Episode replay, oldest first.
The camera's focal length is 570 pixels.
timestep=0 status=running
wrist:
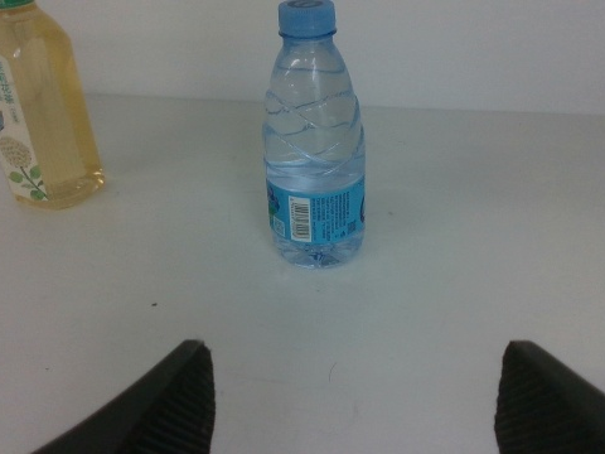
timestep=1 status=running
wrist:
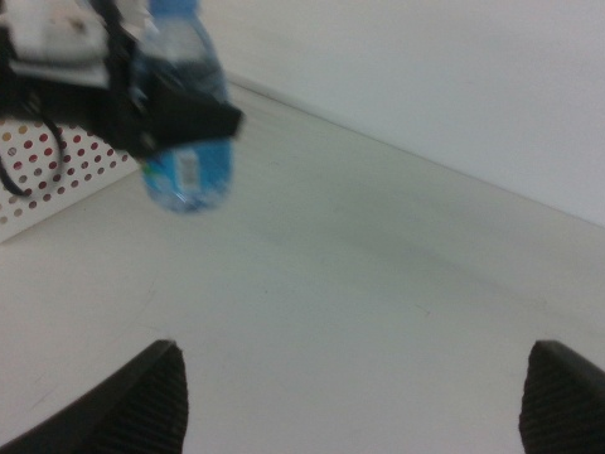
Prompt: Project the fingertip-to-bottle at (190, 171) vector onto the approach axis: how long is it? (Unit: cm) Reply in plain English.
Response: The along-axis distance from the fingertips to the bottle at (190, 171) works out to 24.6 centimeters.

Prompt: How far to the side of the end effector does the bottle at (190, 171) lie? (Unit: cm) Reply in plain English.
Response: Compared with the fingertips, the bottle at (190, 171) sits off to the side by 9.3 centimeters left.

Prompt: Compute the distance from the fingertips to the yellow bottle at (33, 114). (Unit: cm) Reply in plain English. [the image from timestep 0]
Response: The Euclidean distance from the gripper fingertips to the yellow bottle at (33, 114) is 38.4 centimeters.

